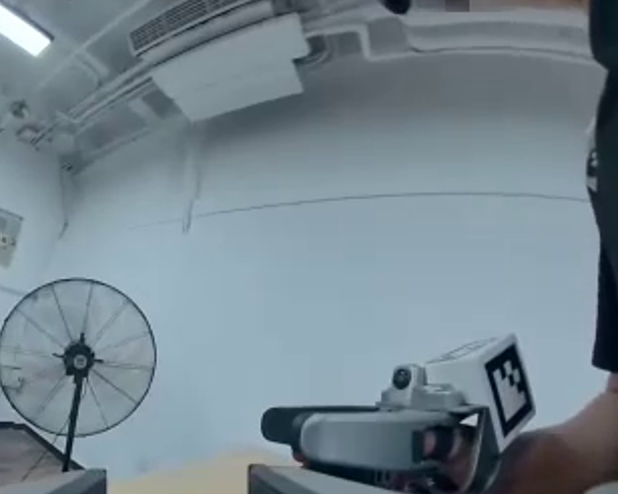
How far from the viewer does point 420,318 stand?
5.136 ft

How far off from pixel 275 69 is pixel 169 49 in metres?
0.691

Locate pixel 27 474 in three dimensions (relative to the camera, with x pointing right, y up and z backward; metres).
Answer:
(-1.948, -1.636, -1.118)

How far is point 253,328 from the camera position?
1.733 m

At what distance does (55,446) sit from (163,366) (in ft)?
5.069

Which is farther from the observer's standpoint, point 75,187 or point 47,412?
point 75,187

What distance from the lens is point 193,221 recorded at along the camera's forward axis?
2.195m

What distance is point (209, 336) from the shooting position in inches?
69.80

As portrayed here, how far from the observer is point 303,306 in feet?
5.664

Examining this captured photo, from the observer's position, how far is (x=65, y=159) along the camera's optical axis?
285.3 centimetres

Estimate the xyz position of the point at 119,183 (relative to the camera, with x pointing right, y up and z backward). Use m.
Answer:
(-1.805, 0.736, -2.688)

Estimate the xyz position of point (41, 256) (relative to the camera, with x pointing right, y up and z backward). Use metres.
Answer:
(-2.829, 0.073, -2.468)

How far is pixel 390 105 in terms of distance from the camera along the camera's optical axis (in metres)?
2.154

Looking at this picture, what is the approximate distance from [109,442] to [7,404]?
1.625 meters

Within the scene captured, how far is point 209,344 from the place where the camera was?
5.741 feet

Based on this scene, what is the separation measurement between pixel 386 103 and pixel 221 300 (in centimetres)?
171.1

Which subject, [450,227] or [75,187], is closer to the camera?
[450,227]

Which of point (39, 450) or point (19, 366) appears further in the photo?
point (39, 450)

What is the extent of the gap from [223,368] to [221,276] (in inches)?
23.98

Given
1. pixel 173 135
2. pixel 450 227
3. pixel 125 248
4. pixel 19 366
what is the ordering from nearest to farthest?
pixel 19 366 < pixel 450 227 < pixel 125 248 < pixel 173 135

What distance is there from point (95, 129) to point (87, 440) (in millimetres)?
3132

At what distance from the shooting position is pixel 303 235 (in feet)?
6.271

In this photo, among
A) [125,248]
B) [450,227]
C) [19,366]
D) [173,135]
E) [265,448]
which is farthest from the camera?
[173,135]
